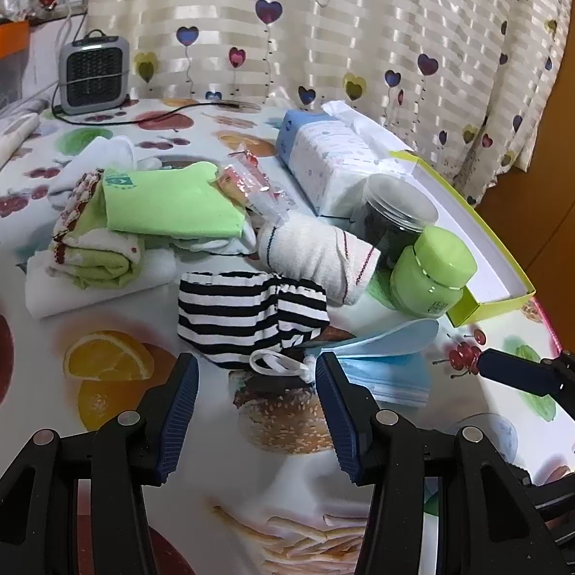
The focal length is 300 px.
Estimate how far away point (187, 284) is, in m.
0.152
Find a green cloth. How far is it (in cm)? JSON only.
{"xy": [176, 203], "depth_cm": 17.4}
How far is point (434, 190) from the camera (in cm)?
37.8
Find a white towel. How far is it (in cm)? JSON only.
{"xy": [49, 295], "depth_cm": 14.9}
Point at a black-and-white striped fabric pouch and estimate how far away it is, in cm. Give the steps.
Location: (230, 315)
Edges: (178, 320), (329, 320)
Size in the image = 329 - 178 = 151 px
Actual size ≈ 8.1 cm
Distance from the camera = focal length · actual size / size in the image = 300 · 8.1 / 151 = 16.1 cm
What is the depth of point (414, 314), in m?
0.208
